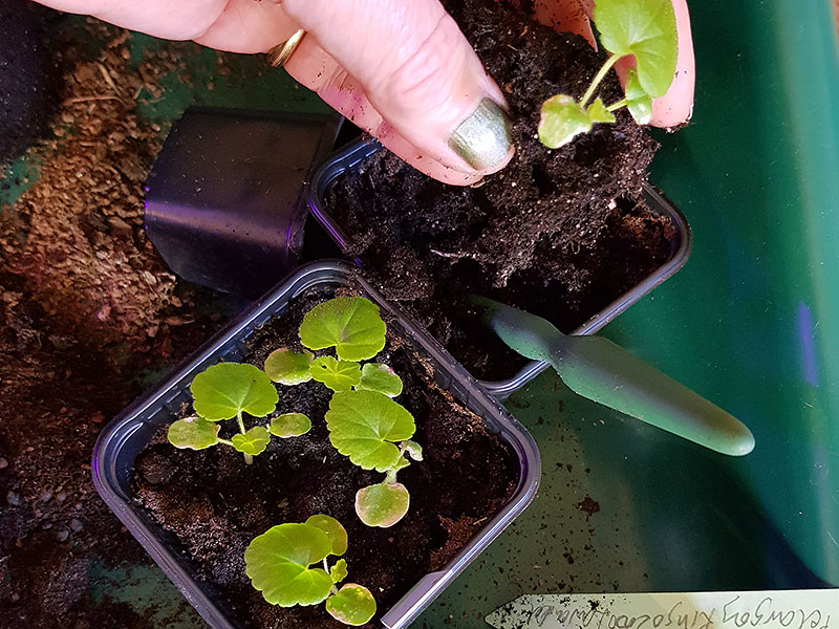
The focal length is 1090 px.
The estimated distance from the black plastic pot located at column 593, row 325 to the green plastic trowel located at column 619, row 381 is 2 in.
From the image, the width of the black plastic pot located at column 593, row 325 is estimated at 3 in.
The picture puts the green round leaf located at column 368, row 428 at a depth of 10 in.
The vector from the green round leaf located at column 368, row 428 to the seedling stem located at column 599, row 80 has a length of 4 in.
The distance from the camera to the black plastic pot located at column 593, row 325 is 11 in.
